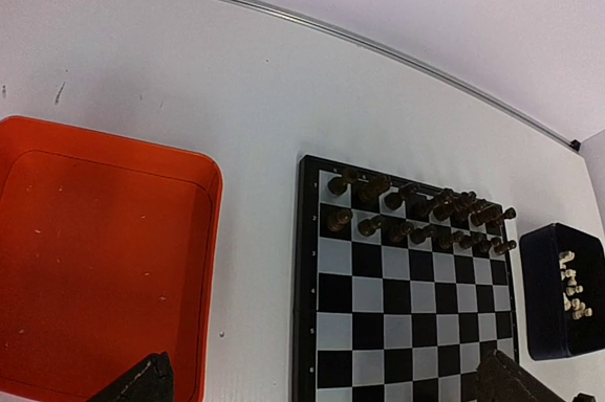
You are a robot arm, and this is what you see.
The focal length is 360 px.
How far past the fingertips, in the pointing direction, is the orange tray @ (110, 217) (m)?
0.152m
teleop check: sideways distance from claw to the orange tray @ (110, 217) (m)?
Left by 0.169m
Is the board @ (396, 319) within a radius of 0.1m around the gripper fingertips?
No
